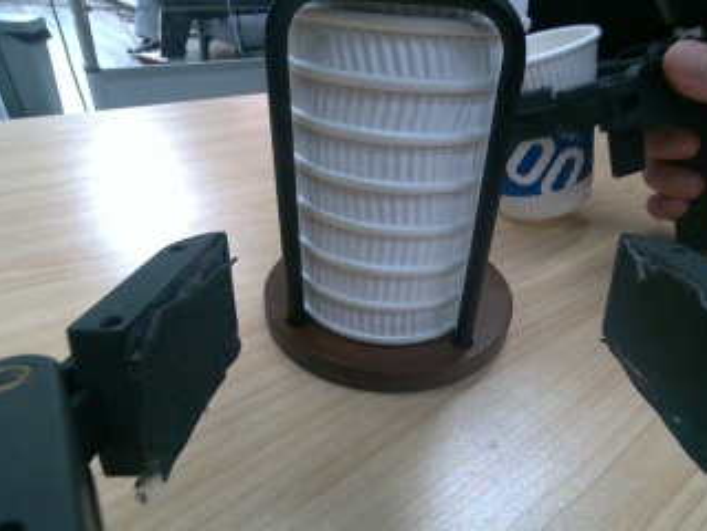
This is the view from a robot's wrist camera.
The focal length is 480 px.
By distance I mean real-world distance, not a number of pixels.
* **Distance (the spot at pixel <111, 297>, the spot at pixel <222, 226>):** 8.0 inches
* **Distance (the spot at pixel <363, 131>, the spot at pixel <465, 182>):** 1.4 inches
* **Distance (the spot at pixel <184, 377>, the spot at pixel <250, 465>):** 3.0 inches
